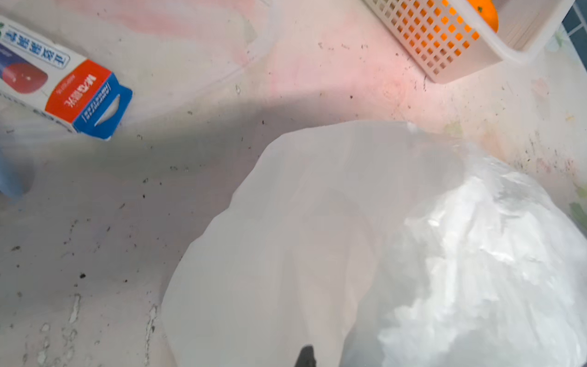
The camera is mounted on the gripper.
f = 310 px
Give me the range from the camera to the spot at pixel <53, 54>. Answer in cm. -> 25 cm
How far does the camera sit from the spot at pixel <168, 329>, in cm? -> 23 cm
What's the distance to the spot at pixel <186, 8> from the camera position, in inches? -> 12 in
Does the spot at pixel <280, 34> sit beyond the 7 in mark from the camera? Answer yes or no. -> yes
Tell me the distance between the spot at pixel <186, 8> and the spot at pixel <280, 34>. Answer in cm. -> 9 cm
